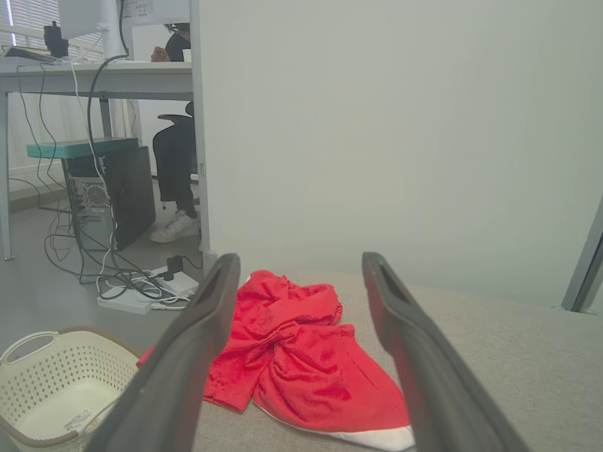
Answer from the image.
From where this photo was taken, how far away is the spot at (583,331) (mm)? Roughly 411 mm from the viewpoint.
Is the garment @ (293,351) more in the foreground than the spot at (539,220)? Yes
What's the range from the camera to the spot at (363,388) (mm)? I'd estimate 301 mm.
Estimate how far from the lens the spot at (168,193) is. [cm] Close to 162.3 cm.
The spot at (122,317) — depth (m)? The depth is 1.089 m.
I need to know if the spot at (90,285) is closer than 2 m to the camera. Yes
